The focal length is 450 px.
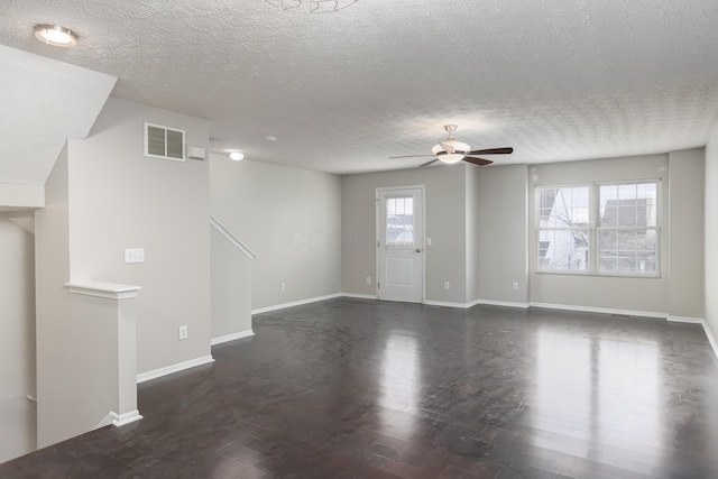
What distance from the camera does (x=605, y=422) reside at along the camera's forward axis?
3082 millimetres

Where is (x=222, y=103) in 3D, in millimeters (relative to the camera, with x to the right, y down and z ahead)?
(-1203, -1198, 3969)

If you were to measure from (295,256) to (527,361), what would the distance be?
14.6ft

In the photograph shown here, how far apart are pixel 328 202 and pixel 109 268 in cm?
520

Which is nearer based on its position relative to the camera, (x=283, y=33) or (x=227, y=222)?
(x=283, y=33)

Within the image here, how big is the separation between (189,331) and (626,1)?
4.21 metres

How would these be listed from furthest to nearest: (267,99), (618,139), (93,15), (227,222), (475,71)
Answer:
1. (227,222)
2. (618,139)
3. (267,99)
4. (475,71)
5. (93,15)

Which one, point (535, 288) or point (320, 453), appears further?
point (535, 288)

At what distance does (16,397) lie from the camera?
165 inches

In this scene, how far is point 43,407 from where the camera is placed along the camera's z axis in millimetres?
3889

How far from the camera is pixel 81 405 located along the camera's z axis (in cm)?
348

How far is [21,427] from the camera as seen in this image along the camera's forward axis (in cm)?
424

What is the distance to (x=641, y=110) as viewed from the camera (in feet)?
13.7

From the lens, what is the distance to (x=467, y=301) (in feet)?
24.9

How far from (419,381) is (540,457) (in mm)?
1432

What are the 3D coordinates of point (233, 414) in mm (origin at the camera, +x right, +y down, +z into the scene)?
(-907, 1269, 3260)

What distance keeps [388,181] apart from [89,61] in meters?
5.87

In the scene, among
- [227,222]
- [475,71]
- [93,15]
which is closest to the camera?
[93,15]

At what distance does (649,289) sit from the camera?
22.2 feet

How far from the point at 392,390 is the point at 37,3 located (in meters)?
3.40

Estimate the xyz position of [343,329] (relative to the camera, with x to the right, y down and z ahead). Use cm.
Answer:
(-20, 120, 601)

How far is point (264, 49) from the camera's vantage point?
2.81 meters

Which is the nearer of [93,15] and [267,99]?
[93,15]
